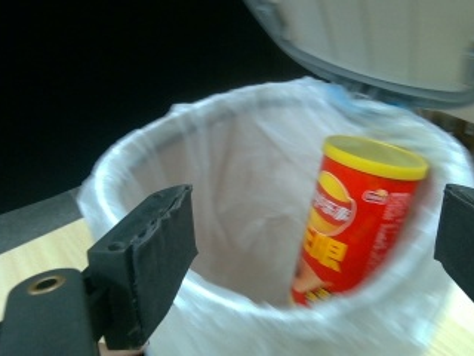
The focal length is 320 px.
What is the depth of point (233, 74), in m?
1.292
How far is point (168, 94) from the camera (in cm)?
117.7
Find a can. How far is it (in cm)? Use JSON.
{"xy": [372, 172], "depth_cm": 20.2}
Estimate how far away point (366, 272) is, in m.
0.226
